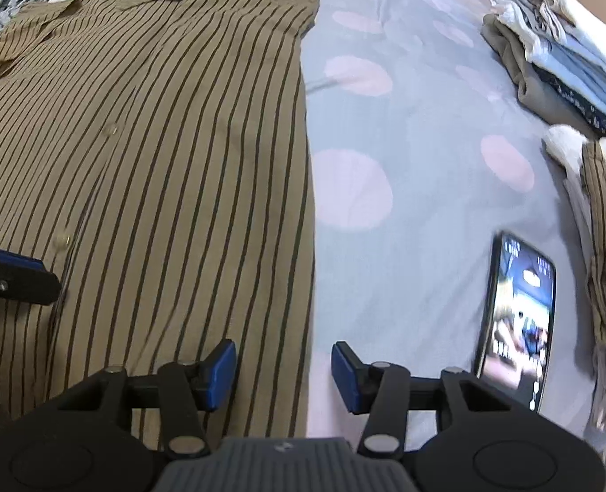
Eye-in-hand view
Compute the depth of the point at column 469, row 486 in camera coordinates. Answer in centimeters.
3.8 centimeters.
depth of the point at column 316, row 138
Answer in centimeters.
26.4 centimeters.
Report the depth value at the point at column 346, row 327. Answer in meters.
0.199 meters.
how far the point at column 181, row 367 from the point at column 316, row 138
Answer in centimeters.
21.8 centimeters.
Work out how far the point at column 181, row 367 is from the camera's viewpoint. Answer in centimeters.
9.1 centimeters.
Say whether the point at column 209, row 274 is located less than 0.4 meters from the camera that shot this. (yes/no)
Yes.
